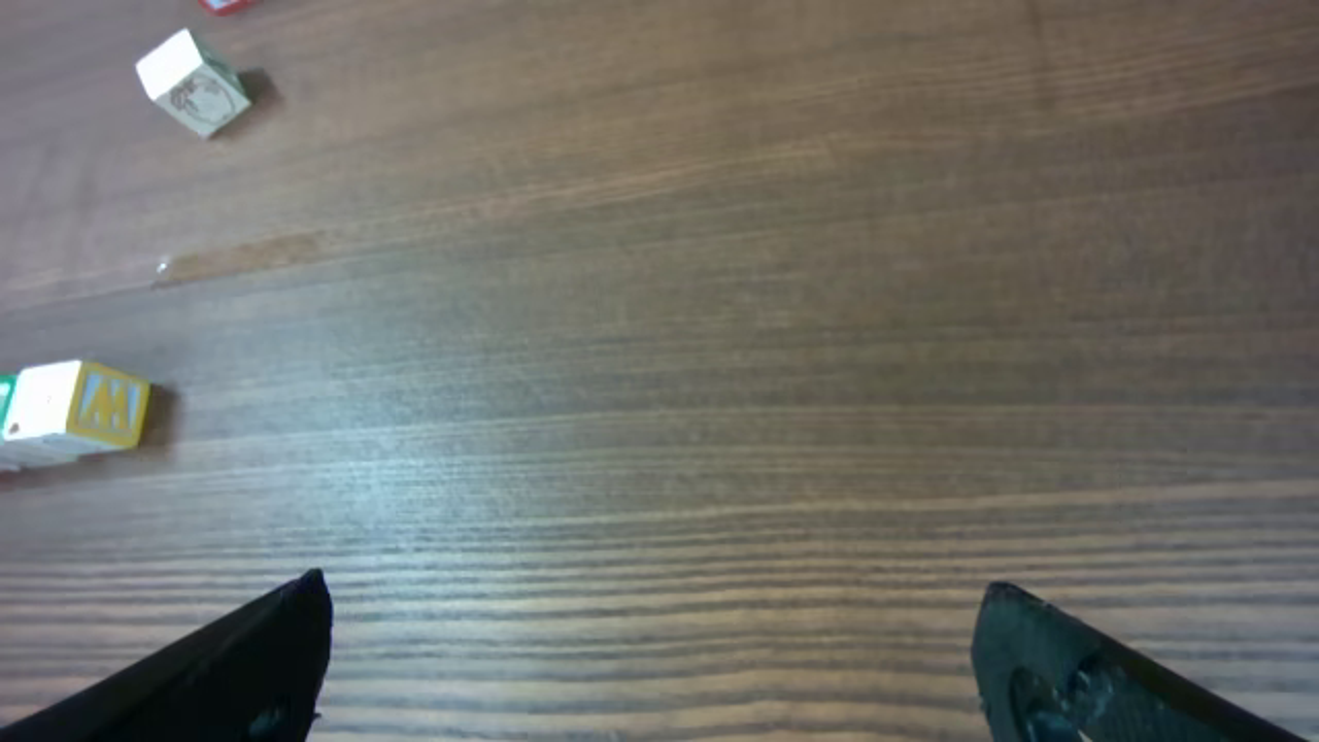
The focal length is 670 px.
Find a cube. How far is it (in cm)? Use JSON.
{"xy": [190, 81], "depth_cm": 30.5}
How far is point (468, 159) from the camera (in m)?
0.282
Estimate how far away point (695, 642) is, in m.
0.197
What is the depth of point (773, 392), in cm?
21.6
